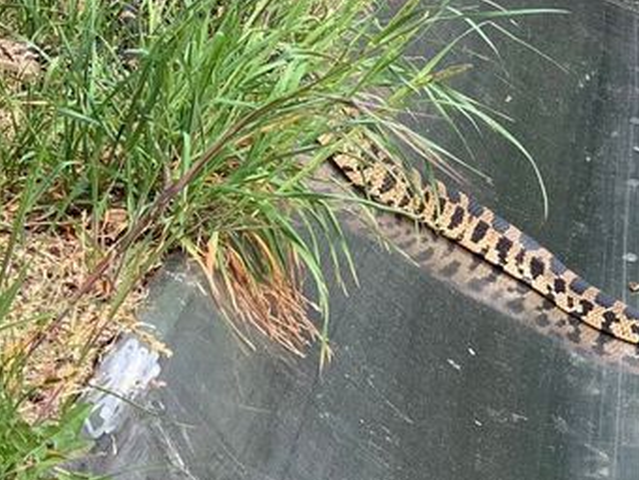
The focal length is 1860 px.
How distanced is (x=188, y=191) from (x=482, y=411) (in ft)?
4.61

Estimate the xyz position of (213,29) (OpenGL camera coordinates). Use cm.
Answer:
(-31, 62, -550)

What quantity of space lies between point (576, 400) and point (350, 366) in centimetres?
111

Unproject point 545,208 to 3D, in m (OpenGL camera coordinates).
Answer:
(0.88, 0.12, -7.20)

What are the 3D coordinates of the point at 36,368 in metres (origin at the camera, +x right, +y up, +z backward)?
(-0.60, -0.27, -3.97)

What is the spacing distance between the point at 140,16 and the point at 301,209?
96 cm

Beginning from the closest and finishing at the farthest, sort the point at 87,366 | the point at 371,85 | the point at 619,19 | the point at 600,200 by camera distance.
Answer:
1. the point at 87,366
2. the point at 371,85
3. the point at 600,200
4. the point at 619,19

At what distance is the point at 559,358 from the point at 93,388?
112 inches

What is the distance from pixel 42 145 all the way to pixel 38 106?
6.5 inches

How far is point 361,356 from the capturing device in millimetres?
5356

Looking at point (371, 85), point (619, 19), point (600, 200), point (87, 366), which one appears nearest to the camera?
point (87, 366)

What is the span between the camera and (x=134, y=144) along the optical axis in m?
4.87

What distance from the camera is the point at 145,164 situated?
490cm

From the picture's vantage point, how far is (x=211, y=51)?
16.6ft

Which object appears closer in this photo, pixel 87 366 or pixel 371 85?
pixel 87 366

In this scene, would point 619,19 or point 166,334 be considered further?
point 619,19

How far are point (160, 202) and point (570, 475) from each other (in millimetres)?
1994

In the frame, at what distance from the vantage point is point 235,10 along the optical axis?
17.4 ft

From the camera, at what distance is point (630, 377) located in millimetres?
6260

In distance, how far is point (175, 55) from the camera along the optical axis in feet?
16.7

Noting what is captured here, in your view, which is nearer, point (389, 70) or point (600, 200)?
point (389, 70)

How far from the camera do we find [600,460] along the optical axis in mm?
5776

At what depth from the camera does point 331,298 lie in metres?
5.42
